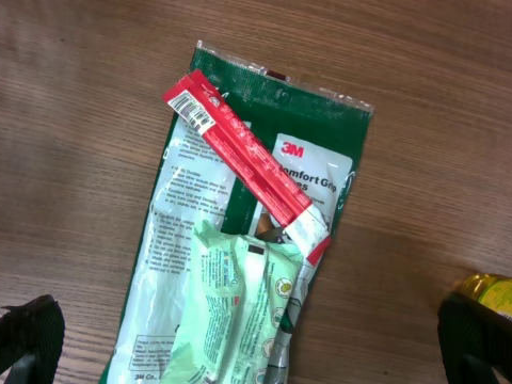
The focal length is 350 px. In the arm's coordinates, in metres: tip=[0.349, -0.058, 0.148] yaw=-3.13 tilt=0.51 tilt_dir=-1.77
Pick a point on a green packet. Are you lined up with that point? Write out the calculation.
Green packet: pixel (244, 268)
Going straight down, the gripper lands at: (234, 254)
Offset right in the picture: about 0.006 m
Offset up in the picture: about -0.009 m
Picture right, in the arm's axes = (cos(yaw), sin(yaw)) = (cos(-3.13), sin(-3.13)) = (-1.000, -0.012)
Picture up, in the arm's axes = (-sin(yaw), cos(yaw)) = (0.012, -1.000)
Move = offset right * picture right + offset up * picture up = 0.006 * (-1.000, -0.012) + (-0.009) * (0.012, -1.000) = (-0.006, 0.009) m
New position = tip + move = (0.349, -0.058) + (-0.006, 0.009) = (0.343, -0.049) m
Distance to move = sqrt((-0.006)^2 + 0.009^2) = 0.011 m
Lined up (within 0.02 m)? 0.011 < 0.02, so yes
